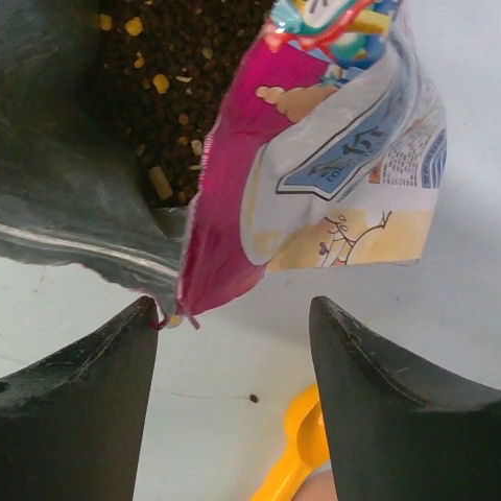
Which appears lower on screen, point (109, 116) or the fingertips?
The fingertips.
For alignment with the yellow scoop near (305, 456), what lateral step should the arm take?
64 millimetres to the right.
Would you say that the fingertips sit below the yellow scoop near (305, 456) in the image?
No.
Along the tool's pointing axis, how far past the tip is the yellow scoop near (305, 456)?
29 millimetres.
